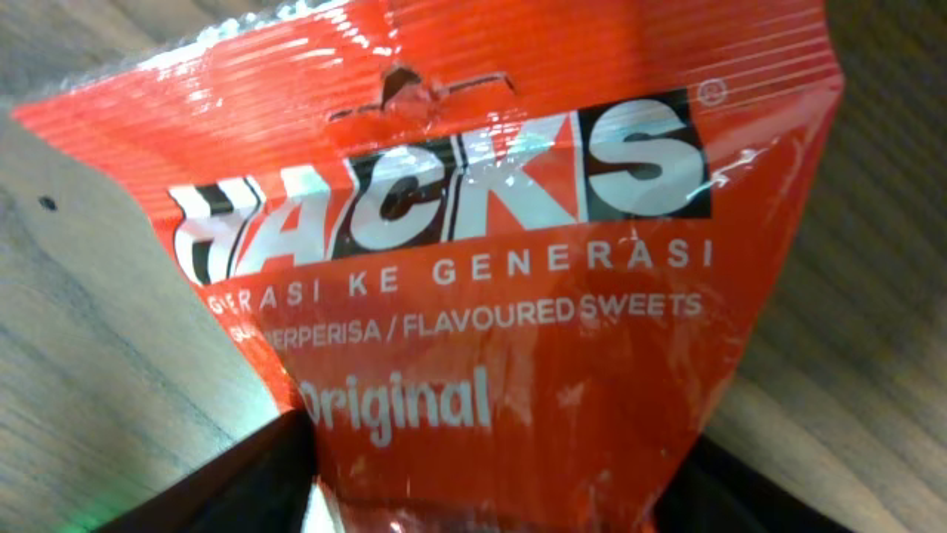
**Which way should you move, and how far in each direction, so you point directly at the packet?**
Jog 0.1 centimeters left and 4.9 centimeters up.

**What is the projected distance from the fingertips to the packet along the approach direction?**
About 0.5 centimeters, forward only.

